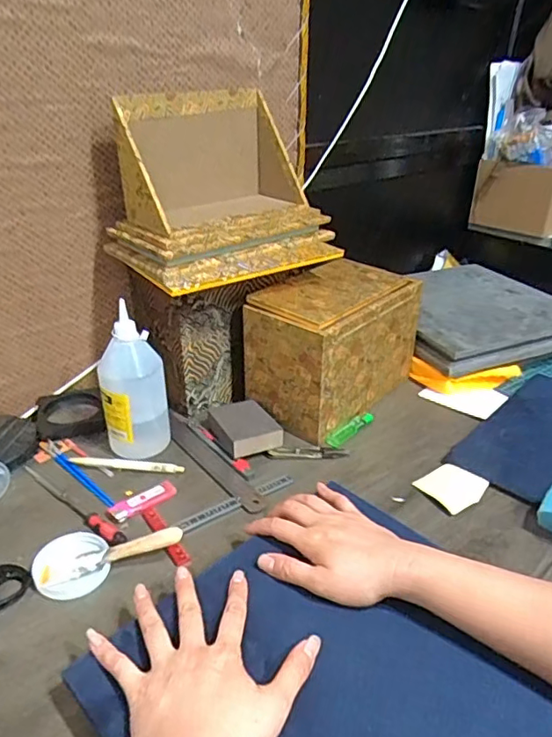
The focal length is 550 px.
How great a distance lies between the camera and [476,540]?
58.4 centimetres

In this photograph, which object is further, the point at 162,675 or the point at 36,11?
the point at 36,11

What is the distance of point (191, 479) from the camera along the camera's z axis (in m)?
0.66

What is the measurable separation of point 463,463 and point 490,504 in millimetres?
66

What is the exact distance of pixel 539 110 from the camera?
1.20 meters

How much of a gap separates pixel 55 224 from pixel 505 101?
106.1 centimetres

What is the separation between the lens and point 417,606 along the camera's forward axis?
45.5 centimetres

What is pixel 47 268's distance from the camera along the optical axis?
727 millimetres

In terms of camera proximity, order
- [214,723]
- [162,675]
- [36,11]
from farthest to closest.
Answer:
[36,11]
[162,675]
[214,723]

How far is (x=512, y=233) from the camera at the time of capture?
132.6 cm

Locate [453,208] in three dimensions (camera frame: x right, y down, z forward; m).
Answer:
(0.428, -0.386, 1.334)

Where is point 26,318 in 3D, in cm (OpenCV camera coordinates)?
(-33.3, -6.6, 73.7)

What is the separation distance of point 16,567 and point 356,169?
933mm

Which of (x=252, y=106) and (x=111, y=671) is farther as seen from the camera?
(x=252, y=106)

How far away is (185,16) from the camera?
693 millimetres

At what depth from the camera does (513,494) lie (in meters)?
0.64

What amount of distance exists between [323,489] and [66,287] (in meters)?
0.45

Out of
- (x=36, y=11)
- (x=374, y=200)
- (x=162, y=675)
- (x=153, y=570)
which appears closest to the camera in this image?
(x=162, y=675)

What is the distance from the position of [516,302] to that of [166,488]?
668 mm

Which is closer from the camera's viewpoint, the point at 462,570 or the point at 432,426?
the point at 462,570

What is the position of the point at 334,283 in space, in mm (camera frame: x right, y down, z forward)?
(81, -118, 768)

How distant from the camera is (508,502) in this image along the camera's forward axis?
2.063 feet

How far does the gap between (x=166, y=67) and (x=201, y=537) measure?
582 mm
